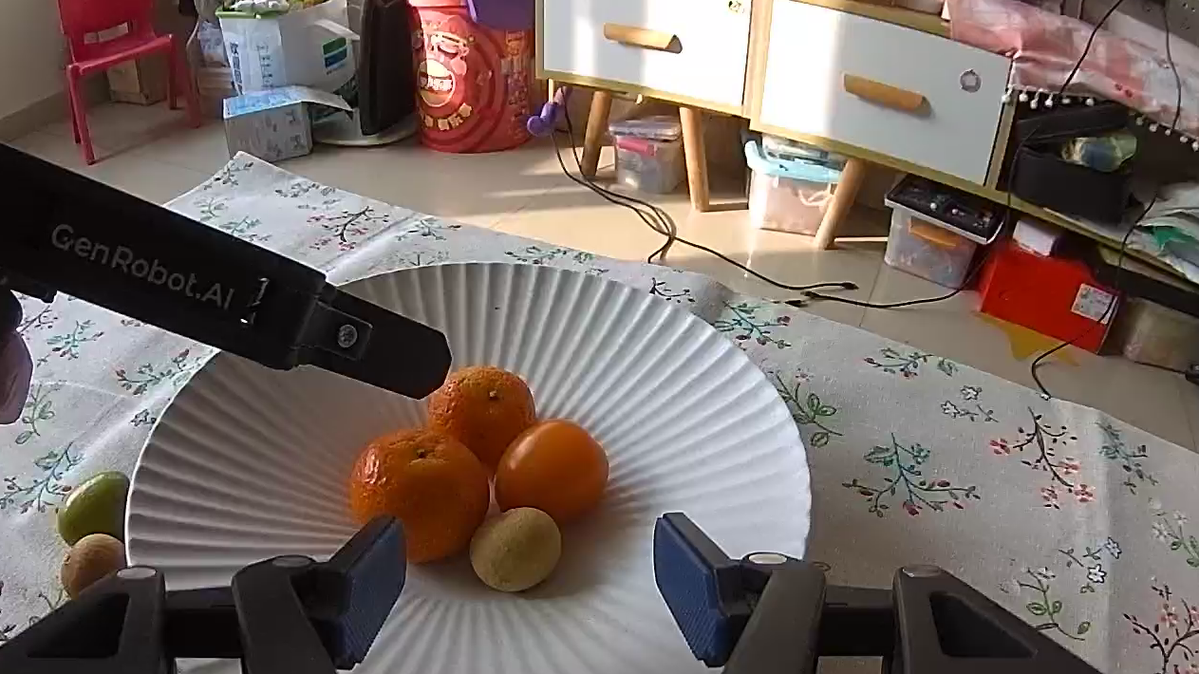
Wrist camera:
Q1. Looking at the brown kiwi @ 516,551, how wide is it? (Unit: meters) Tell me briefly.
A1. For the brown kiwi @ 516,551, the width is 0.027 meters.

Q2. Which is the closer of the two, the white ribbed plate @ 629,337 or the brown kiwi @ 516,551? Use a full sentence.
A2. In this photo, of the white ribbed plate @ 629,337 and the brown kiwi @ 516,551, the one closer to the camera is the brown kiwi.

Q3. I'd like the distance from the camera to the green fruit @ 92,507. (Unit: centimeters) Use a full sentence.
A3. Seen from the camera, the green fruit @ 92,507 lies at a depth of 21.2 centimeters.

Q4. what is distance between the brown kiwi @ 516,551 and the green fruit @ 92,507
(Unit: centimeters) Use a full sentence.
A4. Taking depth into account, the brown kiwi @ 516,551 and the green fruit @ 92,507 are 15.2 centimeters apart.

